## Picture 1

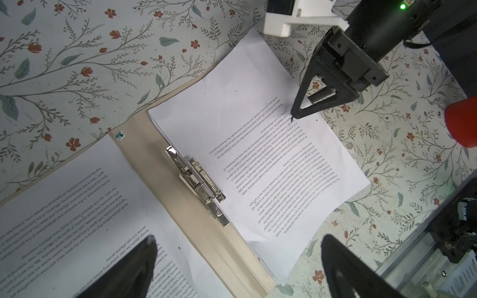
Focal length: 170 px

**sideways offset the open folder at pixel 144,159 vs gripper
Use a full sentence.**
Relative to the jaws, the side-to-side position of the open folder at pixel 144,159 is 13.2 cm left.

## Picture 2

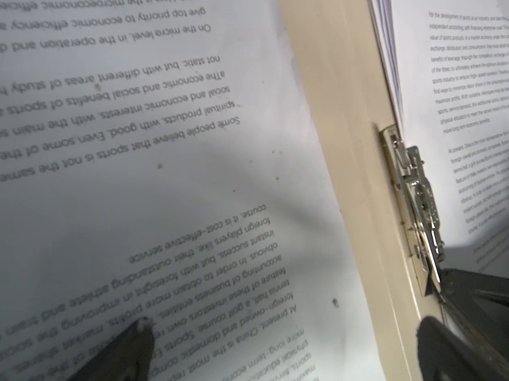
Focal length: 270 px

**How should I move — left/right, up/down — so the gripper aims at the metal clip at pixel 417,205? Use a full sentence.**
To face the metal clip at pixel 417,205 head-on, the hand should translate 8.0 cm right and 0.4 cm up.

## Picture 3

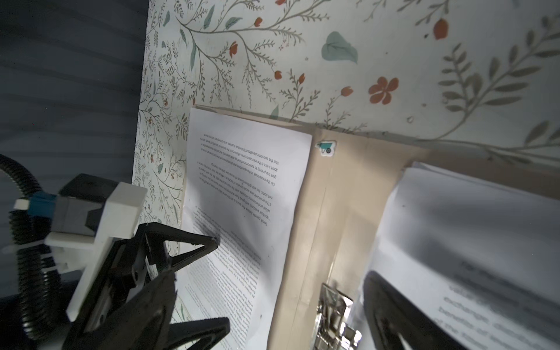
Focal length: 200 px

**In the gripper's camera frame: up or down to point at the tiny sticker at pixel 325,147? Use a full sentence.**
For the jaws to point directly at the tiny sticker at pixel 325,147, the camera frame direction is up.

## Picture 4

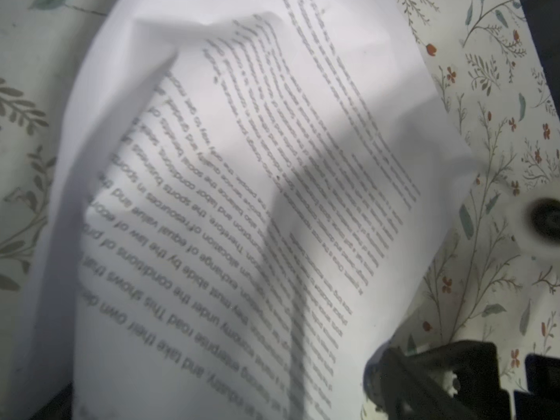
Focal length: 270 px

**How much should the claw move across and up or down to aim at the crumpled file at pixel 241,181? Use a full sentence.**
The alignment correction needed for the crumpled file at pixel 241,181 in the gripper's own frame is 0.3 cm left and 4.9 cm up.

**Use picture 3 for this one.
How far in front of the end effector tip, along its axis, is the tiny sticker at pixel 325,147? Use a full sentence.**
Moving straight along its axis, the tool tip reaches the level of the tiny sticker at pixel 325,147 after 8.2 cm.

